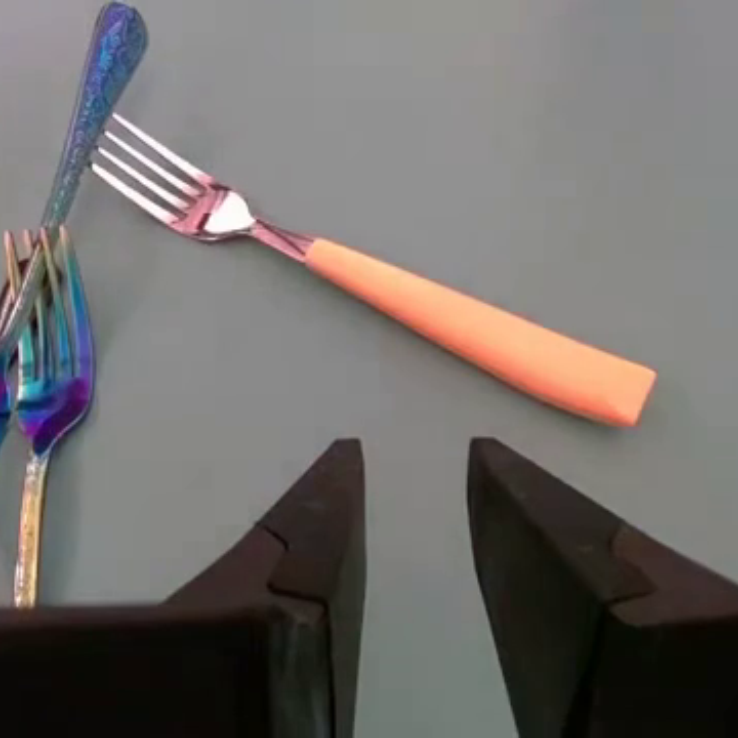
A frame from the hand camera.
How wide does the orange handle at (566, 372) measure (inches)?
0.7 in
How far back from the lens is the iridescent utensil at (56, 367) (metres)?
0.211 m
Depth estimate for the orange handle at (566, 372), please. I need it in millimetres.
187 mm
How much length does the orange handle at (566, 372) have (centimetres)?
10.5 cm
